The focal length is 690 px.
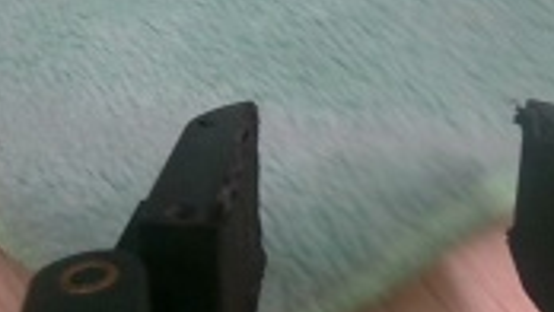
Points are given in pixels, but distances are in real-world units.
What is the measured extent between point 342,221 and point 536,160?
5.9cm

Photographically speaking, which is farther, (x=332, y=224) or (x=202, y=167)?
(x=332, y=224)

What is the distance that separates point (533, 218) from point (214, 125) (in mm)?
46

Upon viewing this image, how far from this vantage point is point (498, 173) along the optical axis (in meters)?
0.145

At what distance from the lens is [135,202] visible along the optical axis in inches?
5.86

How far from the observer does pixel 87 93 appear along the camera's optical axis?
15.7 centimetres

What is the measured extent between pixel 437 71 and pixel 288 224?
0.157 ft

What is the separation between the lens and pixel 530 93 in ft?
0.491

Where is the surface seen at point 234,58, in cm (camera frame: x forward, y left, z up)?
(15.7, 0.9, 2.2)

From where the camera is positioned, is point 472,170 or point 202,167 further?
point 472,170

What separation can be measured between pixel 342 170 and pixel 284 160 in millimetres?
12

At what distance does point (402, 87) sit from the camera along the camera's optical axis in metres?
0.152

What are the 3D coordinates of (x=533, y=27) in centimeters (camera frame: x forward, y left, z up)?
(15.4, -5.9, 3.0)

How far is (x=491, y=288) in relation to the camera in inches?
5.48

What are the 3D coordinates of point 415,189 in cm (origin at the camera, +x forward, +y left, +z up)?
(14.6, -3.0, -0.7)

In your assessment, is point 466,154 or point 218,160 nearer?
point 218,160

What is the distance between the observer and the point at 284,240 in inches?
5.70

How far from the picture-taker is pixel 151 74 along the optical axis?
0.516ft

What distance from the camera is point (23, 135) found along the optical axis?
0.155 metres

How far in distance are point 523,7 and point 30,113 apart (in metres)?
0.114

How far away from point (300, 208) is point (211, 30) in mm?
46
